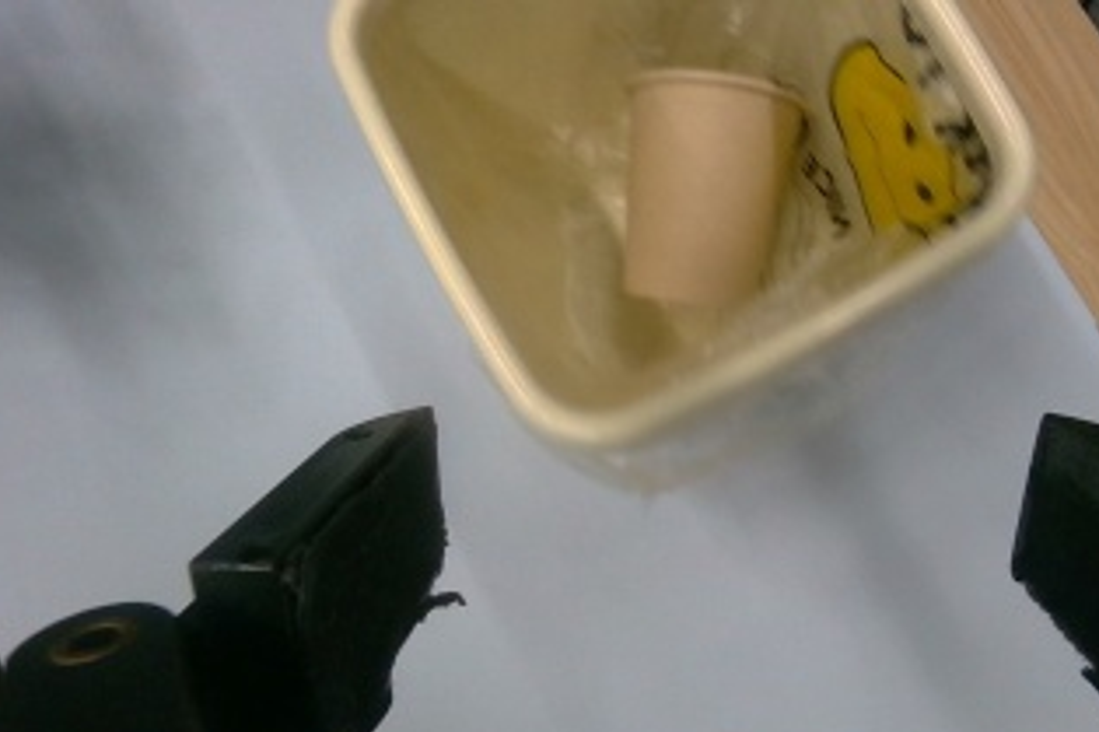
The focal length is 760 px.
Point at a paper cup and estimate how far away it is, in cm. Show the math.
Position in the image: (712, 120)
Endpoints: (707, 306), (717, 75)
Span in pixels = √((717 - 707)² + (306 - 75)²) = 231 px
True span ≈ 9.2 cm
Distance = focal length × true span / span in pixels = 760 × 9.2 / 231 = 30.3 cm
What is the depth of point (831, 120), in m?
0.283
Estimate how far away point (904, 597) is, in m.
0.331
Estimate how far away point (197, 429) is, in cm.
34.4
